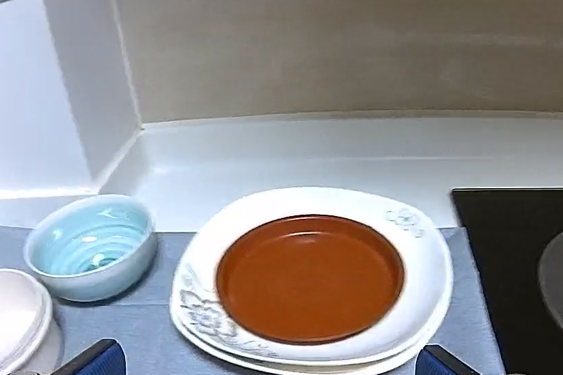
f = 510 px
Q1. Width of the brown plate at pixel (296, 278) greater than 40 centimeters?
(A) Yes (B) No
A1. (B) No

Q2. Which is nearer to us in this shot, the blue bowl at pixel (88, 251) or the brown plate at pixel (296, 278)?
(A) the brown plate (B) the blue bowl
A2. (A) the brown plate

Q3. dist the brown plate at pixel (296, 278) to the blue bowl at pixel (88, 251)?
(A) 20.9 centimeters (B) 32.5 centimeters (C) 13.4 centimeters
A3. (A) 20.9 centimeters

